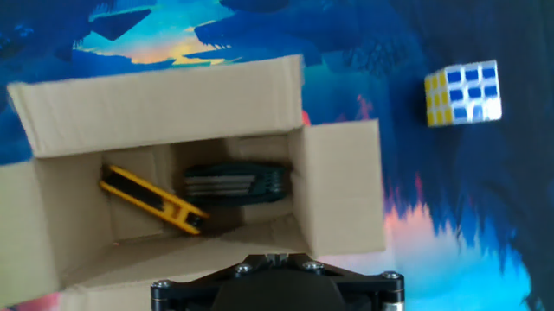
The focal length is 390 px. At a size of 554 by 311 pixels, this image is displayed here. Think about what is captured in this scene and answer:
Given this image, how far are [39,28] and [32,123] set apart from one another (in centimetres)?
19.6

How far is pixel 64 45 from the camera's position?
426mm

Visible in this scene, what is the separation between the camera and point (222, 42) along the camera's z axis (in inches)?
17.27

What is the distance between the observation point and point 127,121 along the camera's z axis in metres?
0.288

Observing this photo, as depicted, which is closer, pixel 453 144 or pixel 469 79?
pixel 469 79

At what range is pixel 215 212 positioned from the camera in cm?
44.2

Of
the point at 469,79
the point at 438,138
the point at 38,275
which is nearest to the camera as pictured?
the point at 38,275

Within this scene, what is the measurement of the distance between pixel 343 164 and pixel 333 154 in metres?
0.011

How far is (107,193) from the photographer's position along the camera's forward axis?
1.385 ft

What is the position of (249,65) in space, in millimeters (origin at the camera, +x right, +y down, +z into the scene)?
(-22, -68, 278)

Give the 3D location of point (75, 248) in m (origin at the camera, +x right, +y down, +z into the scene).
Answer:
(-0.176, 0.075, 0.337)

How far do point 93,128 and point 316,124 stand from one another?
0.799 ft

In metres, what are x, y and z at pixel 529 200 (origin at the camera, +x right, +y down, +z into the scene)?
(0.303, 0.049, 0.477)

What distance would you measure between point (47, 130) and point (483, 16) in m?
0.466

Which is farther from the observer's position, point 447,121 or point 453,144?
point 453,144

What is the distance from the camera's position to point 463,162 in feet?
1.537

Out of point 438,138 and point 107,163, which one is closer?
point 107,163

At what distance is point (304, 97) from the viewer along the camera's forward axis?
1.475ft

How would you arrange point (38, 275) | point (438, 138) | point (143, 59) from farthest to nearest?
point (438, 138) → point (143, 59) → point (38, 275)

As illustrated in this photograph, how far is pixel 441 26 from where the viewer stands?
455 mm

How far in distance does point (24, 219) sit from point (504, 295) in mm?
519

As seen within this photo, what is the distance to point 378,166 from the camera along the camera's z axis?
12.05 inches

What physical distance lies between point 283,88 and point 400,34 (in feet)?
0.765
